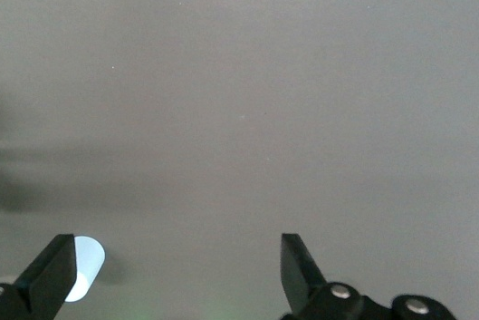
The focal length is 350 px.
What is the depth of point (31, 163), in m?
0.574
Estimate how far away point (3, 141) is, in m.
0.563
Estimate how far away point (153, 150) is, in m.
0.582
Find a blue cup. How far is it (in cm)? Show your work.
Pixel: (83, 266)
Edges: (82, 298), (91, 238)
Size in the image = √((91 - 82)² + (298 - 238)²) = 61 px
Actual size ≈ 9.8 cm
Depth = focal length × actual size / size in the image = 350 × 9.8 / 61 = 56.2 cm
